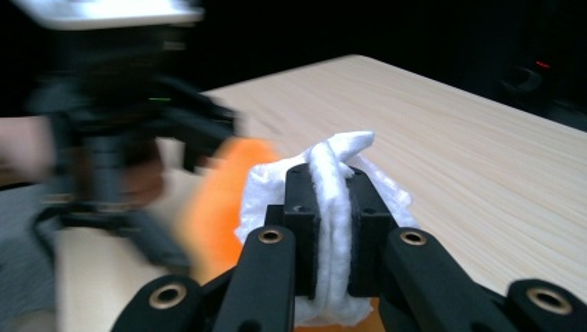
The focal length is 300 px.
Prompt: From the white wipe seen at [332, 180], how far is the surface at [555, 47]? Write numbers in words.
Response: One hundred ninety-six centimetres

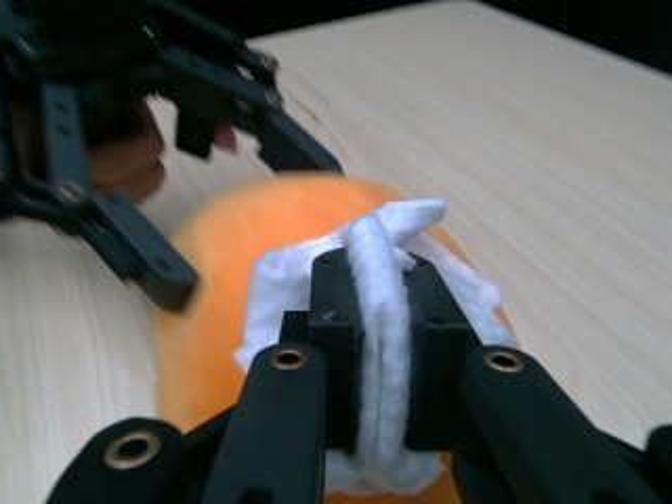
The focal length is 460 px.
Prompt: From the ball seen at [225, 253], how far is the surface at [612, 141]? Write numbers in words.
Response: Thirty-six centimetres

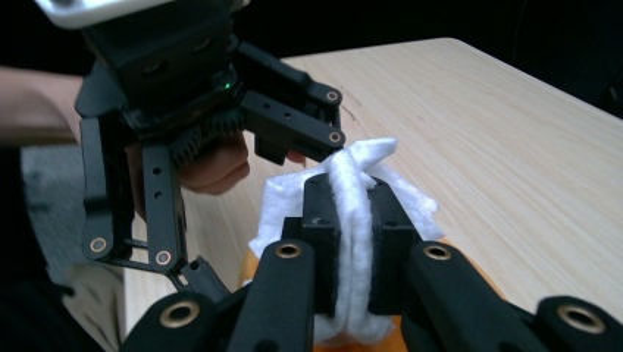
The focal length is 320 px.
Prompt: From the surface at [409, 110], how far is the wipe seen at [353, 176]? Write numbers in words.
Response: Thirty-six centimetres

